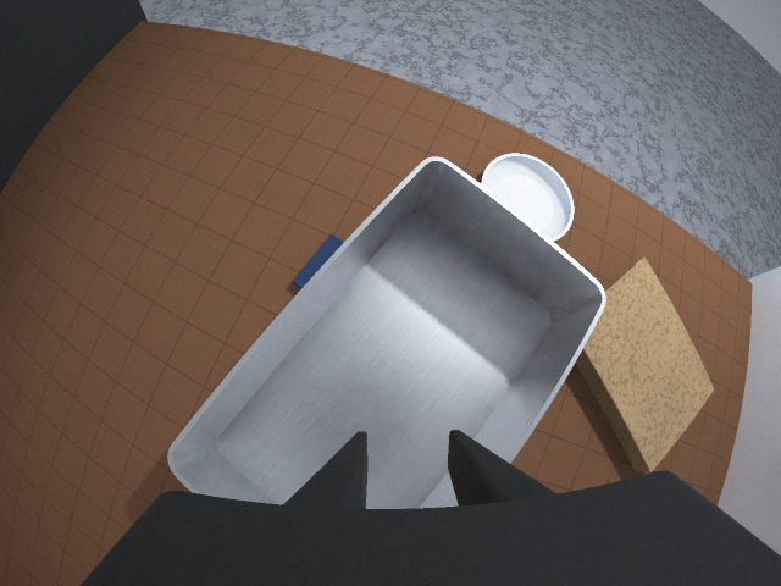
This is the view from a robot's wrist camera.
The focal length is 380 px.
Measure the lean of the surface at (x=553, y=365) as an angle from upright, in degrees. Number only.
0
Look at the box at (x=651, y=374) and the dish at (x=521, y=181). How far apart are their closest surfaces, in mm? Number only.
77
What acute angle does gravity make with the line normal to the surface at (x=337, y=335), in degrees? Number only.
0
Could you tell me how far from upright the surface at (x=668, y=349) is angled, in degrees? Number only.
90
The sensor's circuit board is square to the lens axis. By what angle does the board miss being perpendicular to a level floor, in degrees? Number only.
74
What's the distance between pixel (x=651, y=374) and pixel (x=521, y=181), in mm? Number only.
270
